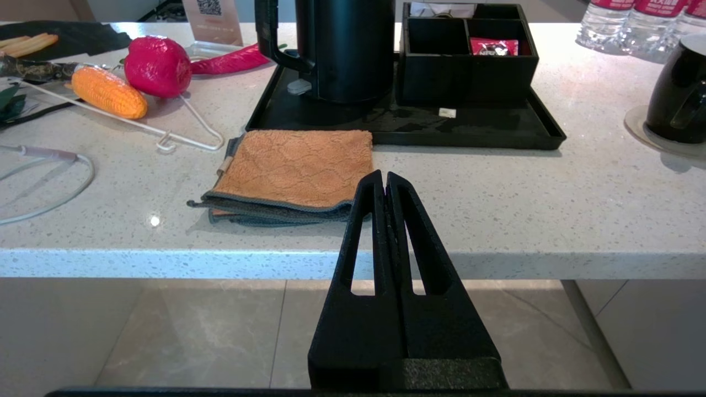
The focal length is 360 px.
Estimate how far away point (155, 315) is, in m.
1.212
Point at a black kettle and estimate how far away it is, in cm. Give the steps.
Position in the image: (342, 64)
Edges: (261, 51), (392, 51)
Span in pixels = 392 - 261 = 131 px
Physical span ~ 16.6 cm
Depth = focal length * physical span / span in pixels = 360 * 16.6 / 131 = 45.6 cm
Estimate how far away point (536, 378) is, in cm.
108.5
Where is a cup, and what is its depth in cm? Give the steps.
Position in the image: (677, 102)
Edges: (675, 48), (675, 141)
Span in pixels = 141 - 48 = 93 px
Physical span ~ 10.2 cm
Depth = focal length * physical span / span in pixels = 360 * 10.2 / 93 = 39.5 cm
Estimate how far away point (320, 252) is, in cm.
29.1
